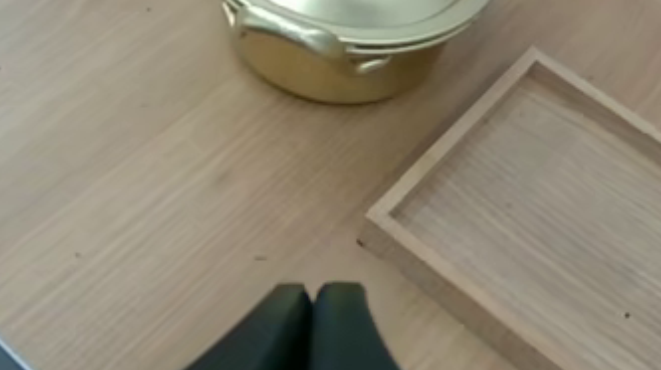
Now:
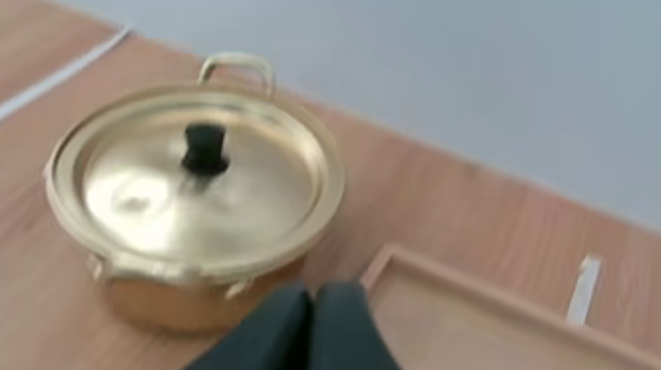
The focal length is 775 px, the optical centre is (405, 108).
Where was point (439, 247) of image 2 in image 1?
[586, 63]
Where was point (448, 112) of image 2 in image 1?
out of view
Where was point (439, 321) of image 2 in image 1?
[573, 139]
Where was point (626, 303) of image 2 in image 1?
out of view
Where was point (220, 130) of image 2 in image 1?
out of view
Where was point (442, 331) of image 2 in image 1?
[575, 151]
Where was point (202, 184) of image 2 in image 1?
out of view
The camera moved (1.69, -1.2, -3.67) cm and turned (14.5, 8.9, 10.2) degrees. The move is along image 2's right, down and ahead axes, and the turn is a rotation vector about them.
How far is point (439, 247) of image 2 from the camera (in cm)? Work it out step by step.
In image 1: (586, 63)
Lens distortion: small
Without the rotation = (586, 63) rotated by (-14.5, -8.9, -10.2) degrees = (471, 239)
Parallax in x = 471 - 439 = 32 px
Pixels from centre = 471 - 405 = 66 px
Depth = (focal length * move right - pixels from centre * move ahead) / parallax = (775 * 1.69 - 66 * (-3.67)) / 32 = (1309.75 - (-242.22)) / 32 = 1551.97 / 32 = 48.5 cm
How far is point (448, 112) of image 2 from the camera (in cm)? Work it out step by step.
In image 1: out of view, so can't triangulate
Estimated depth ~ 57.6 cm
